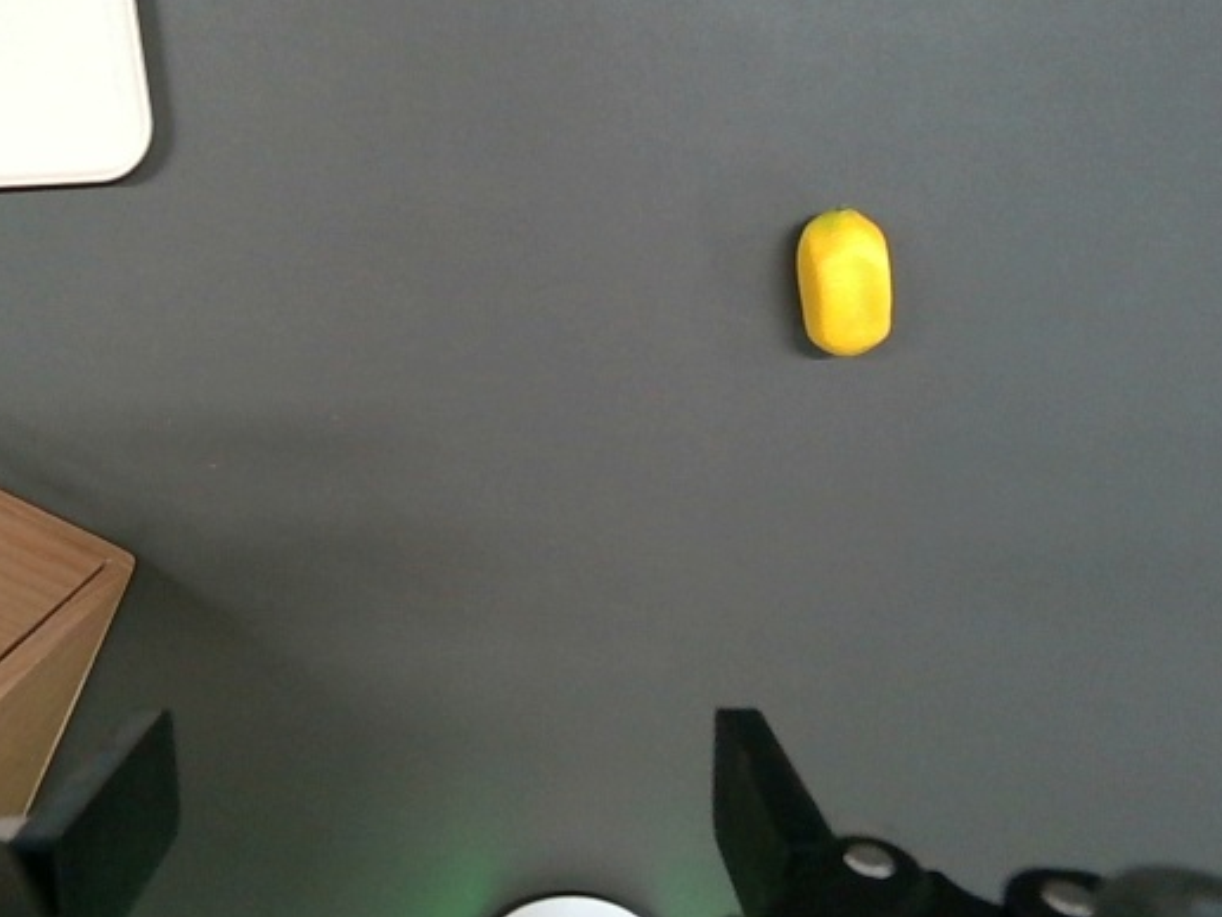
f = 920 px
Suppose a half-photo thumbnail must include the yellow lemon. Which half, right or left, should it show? right
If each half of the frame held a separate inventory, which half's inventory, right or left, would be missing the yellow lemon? left
